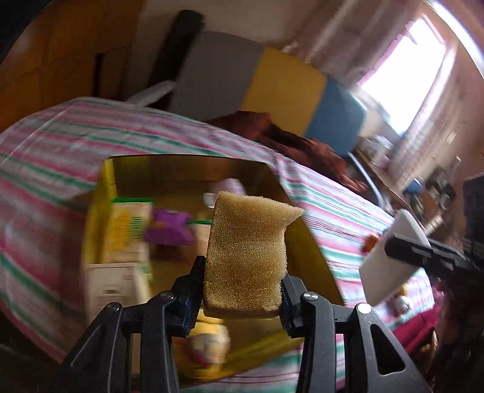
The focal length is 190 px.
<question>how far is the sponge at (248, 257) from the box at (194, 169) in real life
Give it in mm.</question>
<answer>229 mm</answer>
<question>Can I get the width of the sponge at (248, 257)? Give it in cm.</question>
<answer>4.6 cm</answer>
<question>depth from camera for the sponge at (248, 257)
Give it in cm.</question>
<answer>10.0 cm</answer>
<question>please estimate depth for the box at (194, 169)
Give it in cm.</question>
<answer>29.4 cm</answer>
